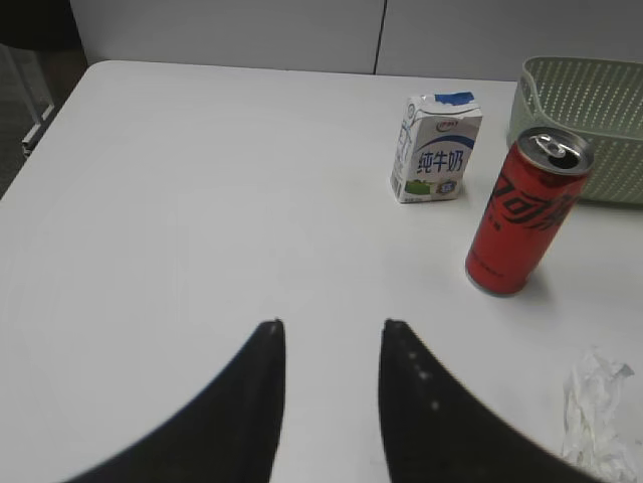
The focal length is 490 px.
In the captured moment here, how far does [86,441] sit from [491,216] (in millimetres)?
327

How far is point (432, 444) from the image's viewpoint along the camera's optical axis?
71 mm

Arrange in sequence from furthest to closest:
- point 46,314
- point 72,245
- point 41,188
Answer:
point 41,188
point 72,245
point 46,314

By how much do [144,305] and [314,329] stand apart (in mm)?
139

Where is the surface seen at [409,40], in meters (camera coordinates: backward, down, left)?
(-0.674, -0.250, -0.119)

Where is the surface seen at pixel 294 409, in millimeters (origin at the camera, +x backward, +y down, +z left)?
(-346, 128, 19)

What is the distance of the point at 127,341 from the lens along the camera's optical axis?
0.377m

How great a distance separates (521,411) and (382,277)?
14.6 cm

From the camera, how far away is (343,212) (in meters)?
0.486

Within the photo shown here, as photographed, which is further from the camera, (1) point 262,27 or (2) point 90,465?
(1) point 262,27

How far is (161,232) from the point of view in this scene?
455 mm

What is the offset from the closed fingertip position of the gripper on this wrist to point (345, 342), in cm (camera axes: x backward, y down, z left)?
(-26.4, 6.0, -1.6)

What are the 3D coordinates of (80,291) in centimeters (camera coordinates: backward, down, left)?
(-40.6, 5.4, 19.6)

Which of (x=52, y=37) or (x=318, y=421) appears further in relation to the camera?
(x=52, y=37)

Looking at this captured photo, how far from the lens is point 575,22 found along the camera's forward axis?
2.182 ft

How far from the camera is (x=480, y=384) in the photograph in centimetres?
36.7

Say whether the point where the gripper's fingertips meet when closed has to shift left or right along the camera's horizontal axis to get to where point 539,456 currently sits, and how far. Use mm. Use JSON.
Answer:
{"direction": "right", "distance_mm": 27}

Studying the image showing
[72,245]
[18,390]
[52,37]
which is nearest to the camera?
[18,390]

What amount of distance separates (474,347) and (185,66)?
1.699ft

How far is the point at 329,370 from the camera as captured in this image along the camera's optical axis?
36.8cm

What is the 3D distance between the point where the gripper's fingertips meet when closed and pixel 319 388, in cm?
25.3

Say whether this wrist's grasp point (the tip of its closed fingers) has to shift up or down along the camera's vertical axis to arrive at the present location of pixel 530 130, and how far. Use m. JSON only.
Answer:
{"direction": "up", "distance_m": 0.100}

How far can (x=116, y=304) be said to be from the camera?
0.399m

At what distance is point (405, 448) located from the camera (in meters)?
0.090

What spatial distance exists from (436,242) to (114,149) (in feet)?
1.159

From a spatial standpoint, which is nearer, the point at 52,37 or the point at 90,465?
the point at 90,465

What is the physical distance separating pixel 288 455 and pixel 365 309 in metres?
0.129
